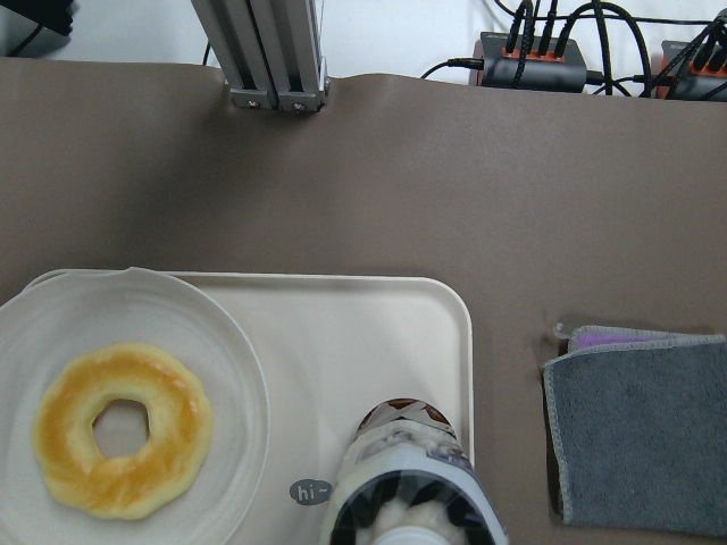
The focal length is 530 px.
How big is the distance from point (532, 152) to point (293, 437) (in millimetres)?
263

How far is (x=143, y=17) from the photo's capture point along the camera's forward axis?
52.5cm

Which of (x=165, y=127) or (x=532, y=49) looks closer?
(x=165, y=127)

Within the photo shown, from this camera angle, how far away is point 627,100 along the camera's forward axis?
1.297ft

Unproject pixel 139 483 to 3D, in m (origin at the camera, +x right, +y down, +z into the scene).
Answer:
(-0.134, 0.126, 0.311)

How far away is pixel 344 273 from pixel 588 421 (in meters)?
0.190

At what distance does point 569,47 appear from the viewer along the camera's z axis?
19.04 inches

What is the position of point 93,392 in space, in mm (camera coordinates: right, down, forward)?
(-165, 74, 319)

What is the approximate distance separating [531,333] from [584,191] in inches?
4.41

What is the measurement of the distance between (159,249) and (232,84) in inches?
4.94

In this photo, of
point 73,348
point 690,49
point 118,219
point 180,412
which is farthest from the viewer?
point 690,49

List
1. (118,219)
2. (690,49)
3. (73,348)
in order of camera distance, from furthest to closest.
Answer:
(690,49) → (118,219) → (73,348)

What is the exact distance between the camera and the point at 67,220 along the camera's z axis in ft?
1.222

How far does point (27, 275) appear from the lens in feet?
1.198

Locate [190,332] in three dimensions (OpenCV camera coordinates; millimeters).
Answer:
(-116, 41, 350)

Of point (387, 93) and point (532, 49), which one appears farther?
point (532, 49)

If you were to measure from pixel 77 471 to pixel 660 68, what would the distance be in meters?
0.561

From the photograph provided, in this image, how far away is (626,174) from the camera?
1.262ft

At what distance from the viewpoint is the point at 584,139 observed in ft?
1.277

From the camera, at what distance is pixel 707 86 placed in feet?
1.551

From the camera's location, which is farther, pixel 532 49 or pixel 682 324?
pixel 532 49

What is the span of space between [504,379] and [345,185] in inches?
6.91

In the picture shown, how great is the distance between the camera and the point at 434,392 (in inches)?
13.91
